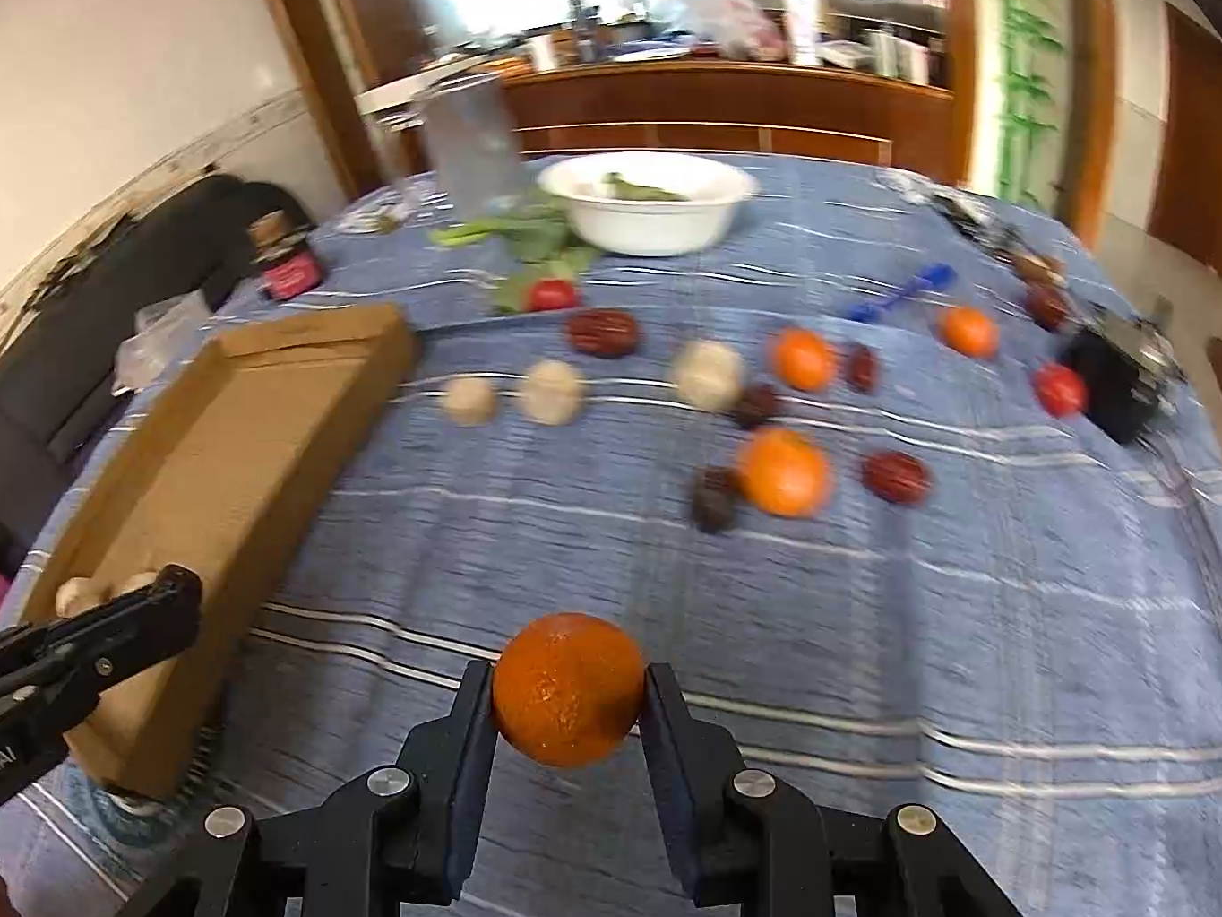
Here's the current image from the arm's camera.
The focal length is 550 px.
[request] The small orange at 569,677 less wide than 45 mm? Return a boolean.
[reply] True
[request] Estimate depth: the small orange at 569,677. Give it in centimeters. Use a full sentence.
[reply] From where the picture was taken, the small orange at 569,677 is about 10 cm away.
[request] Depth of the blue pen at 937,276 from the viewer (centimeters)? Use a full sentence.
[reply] Looking through the camera, the blue pen at 937,276 is about 29 cm away.
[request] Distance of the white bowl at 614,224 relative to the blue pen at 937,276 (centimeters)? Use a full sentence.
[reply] The direct distance between the blue pen at 937,276 and the white bowl at 614,224 works out to 23 cm.
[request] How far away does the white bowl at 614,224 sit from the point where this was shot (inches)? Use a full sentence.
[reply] Relative to the camera, the white bowl at 614,224 sits at a depth of 13 in.
